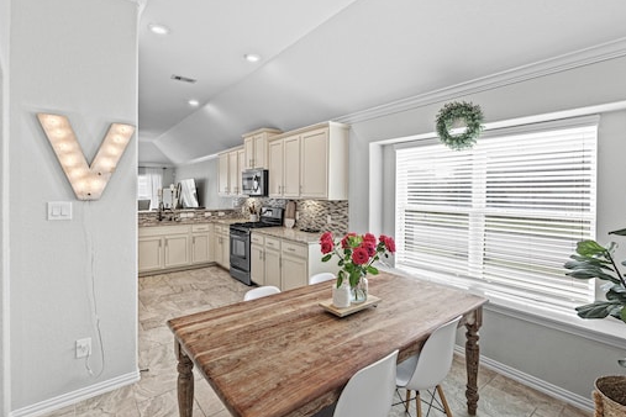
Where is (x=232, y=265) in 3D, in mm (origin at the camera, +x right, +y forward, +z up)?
(-1315, 5348, -934)

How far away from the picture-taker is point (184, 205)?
26.7 feet

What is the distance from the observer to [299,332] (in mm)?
1650

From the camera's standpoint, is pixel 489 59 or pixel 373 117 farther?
pixel 373 117

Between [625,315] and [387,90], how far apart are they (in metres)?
2.57

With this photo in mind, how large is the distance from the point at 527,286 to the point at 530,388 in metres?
0.74

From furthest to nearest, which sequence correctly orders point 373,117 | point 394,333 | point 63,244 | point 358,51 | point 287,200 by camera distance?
point 287,200, point 373,117, point 358,51, point 63,244, point 394,333

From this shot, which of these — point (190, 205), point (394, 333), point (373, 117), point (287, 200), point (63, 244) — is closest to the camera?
point (394, 333)

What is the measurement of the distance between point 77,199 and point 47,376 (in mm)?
1200

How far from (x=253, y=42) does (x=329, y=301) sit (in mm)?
2550

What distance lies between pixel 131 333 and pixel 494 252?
10.1ft

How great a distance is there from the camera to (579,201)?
87.4 inches

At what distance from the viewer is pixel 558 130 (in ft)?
7.50

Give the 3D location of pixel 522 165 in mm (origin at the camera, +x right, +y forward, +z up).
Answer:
(1773, 2518, 364)

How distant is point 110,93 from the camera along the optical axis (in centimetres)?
234

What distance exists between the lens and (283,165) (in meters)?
4.72

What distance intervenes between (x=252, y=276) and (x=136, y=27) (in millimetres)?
3508

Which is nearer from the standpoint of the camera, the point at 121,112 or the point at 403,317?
the point at 403,317

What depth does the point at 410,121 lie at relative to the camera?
10.4 feet

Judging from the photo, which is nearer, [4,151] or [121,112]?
[4,151]

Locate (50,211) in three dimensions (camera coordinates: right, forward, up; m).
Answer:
(-1.75, 2.18, -0.01)

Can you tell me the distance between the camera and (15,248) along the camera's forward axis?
209 cm

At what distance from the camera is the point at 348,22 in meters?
2.53
